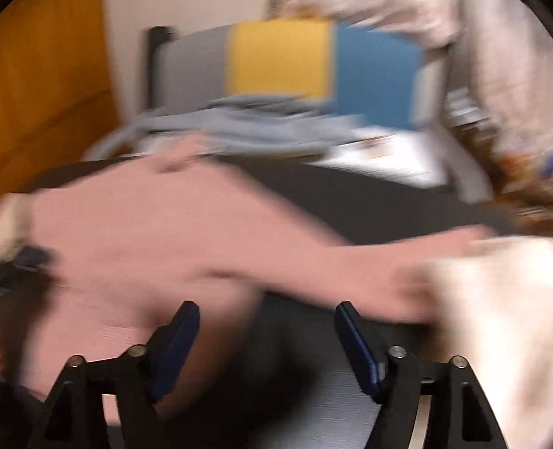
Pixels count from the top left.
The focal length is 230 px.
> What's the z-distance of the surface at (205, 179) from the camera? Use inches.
The depth is 13 in.
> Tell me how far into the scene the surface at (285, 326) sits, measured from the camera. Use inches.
Its depth is about 8 in.
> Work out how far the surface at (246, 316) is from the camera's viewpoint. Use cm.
Depth: 20 cm.
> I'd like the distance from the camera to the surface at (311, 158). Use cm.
It's 67 cm away.
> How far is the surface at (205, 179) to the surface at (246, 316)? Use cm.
It's about 22 cm.
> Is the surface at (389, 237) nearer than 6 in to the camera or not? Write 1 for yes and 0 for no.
0
